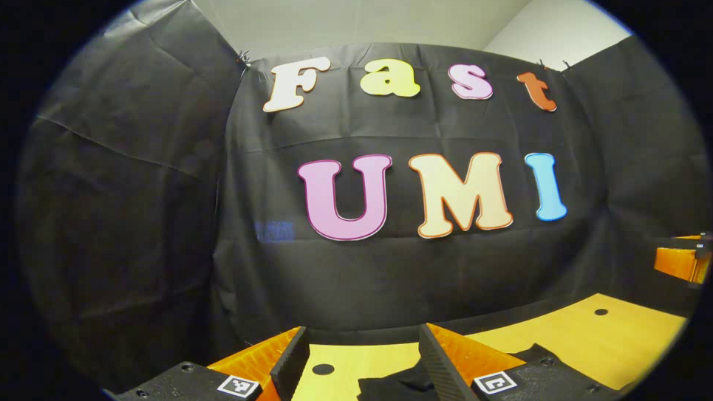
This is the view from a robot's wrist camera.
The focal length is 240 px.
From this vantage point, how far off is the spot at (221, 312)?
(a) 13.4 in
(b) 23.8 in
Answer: (b) 23.8 in
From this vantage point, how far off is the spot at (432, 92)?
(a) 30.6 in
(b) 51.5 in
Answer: (a) 30.6 in
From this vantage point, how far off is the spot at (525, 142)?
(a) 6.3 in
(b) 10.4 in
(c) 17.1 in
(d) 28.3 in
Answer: (d) 28.3 in
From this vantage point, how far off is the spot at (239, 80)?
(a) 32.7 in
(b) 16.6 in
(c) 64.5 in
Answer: (a) 32.7 in
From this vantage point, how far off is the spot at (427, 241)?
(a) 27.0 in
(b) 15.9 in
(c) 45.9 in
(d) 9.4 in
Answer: (a) 27.0 in
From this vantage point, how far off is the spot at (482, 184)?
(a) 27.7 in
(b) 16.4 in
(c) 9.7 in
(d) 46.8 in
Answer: (a) 27.7 in
